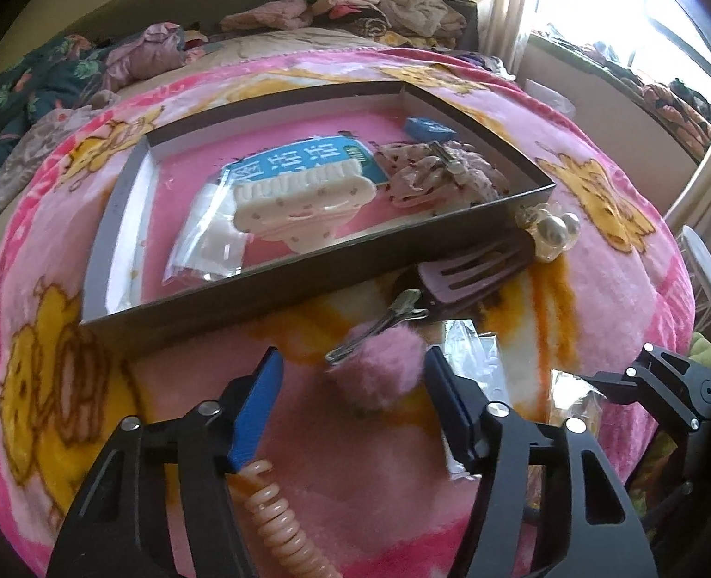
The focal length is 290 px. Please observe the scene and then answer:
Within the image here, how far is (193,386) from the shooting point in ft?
0.383

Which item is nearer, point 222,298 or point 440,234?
point 222,298

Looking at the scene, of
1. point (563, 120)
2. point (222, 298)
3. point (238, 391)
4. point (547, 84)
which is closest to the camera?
point (238, 391)

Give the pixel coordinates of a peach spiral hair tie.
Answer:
[288,531]

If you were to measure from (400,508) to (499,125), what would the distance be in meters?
0.417

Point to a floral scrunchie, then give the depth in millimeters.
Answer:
(436, 175), 169 millimeters

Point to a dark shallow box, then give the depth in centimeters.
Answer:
[269, 290], 12.0 centimeters

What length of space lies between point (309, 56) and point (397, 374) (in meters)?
0.693

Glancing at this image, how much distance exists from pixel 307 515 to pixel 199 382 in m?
0.080

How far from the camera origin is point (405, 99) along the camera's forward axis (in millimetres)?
283

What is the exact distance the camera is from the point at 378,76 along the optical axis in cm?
38.6

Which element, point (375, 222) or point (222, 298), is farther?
point (375, 222)

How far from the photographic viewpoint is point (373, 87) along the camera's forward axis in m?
0.266

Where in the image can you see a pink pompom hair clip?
[389,364]

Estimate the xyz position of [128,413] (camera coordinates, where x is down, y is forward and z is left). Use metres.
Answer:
(0.065, 0.102, 0.117)

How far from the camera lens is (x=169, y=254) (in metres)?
0.159

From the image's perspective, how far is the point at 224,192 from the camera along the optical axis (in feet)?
0.540

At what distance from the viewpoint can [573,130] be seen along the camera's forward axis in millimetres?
355

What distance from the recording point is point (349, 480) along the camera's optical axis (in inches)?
4.07

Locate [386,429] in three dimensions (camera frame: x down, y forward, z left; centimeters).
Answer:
(6.3, 11.6, -1.4)

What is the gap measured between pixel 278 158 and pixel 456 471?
0.242m
